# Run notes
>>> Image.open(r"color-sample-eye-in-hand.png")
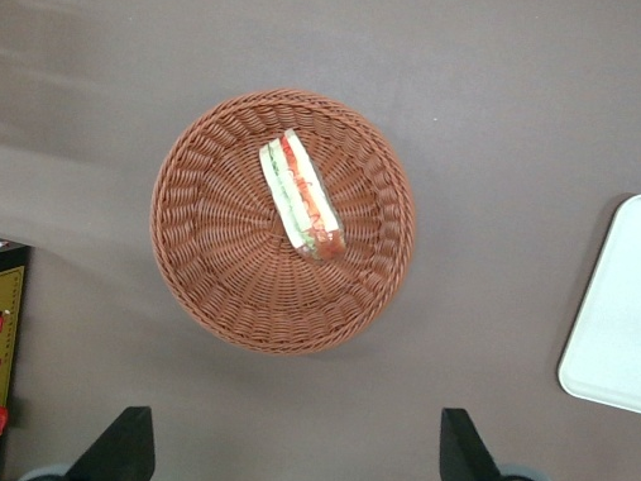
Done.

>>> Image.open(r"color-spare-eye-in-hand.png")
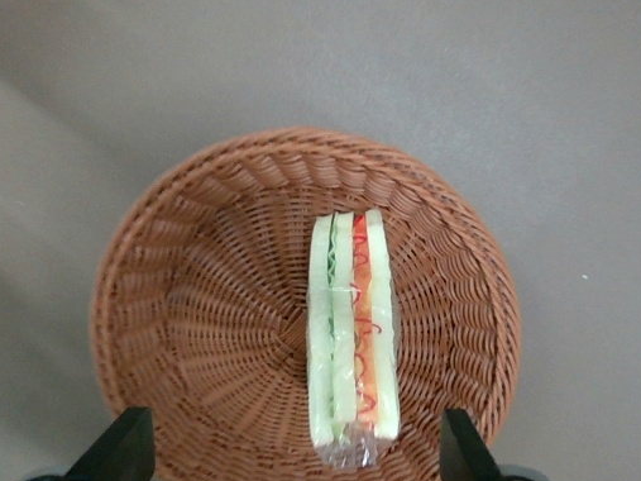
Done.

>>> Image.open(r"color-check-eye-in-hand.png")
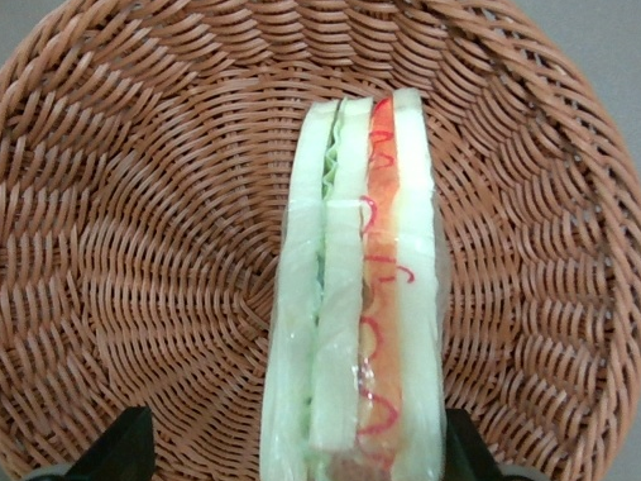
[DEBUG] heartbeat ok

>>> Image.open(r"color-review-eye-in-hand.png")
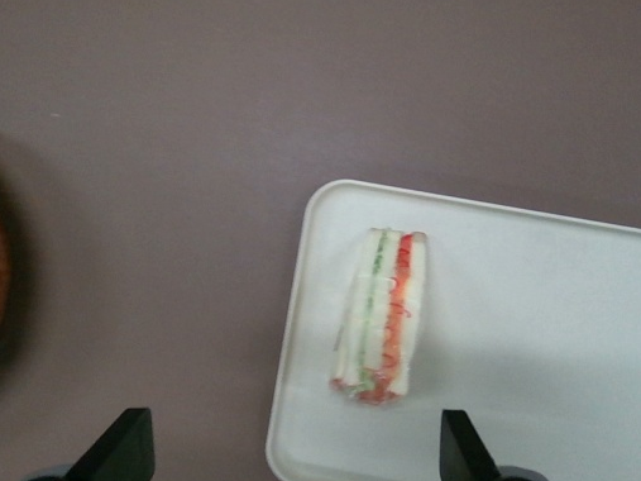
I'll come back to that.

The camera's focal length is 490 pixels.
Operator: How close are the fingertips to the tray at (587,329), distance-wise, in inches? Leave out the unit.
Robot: 12.8
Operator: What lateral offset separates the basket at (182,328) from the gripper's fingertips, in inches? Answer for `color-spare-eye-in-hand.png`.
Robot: 4.2 to the left
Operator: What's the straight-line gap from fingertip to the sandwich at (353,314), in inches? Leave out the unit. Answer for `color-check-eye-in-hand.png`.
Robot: 1.9
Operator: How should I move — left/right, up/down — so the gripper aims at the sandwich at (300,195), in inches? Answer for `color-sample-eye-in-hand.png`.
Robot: 0.9 to the left and 2.3 up
